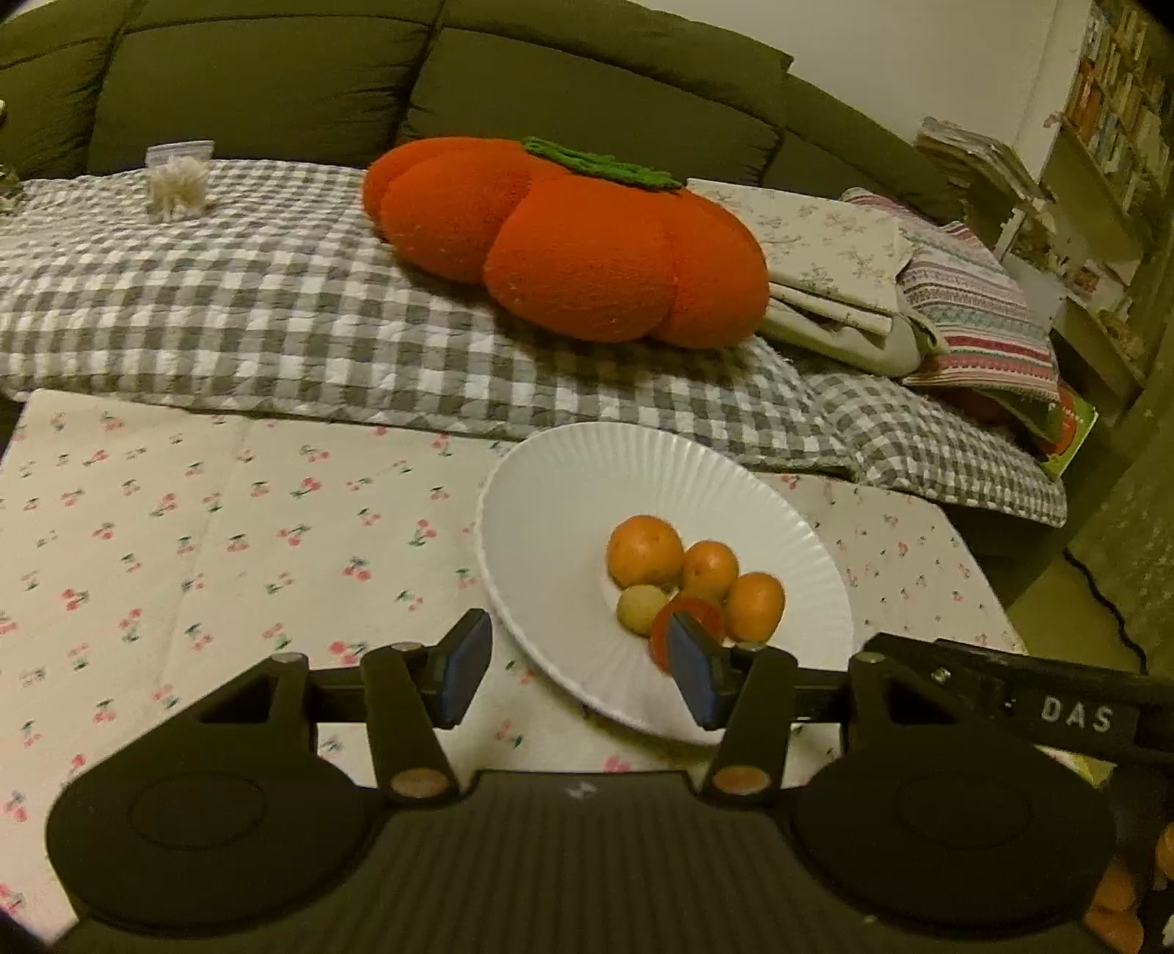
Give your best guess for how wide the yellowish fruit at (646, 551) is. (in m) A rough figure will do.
0.04 m
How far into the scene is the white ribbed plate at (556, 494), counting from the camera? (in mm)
304 mm
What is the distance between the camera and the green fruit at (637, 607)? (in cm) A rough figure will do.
27 cm
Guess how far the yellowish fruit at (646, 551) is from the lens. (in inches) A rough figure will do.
11 in
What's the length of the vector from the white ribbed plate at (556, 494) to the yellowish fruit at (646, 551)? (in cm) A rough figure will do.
6 cm
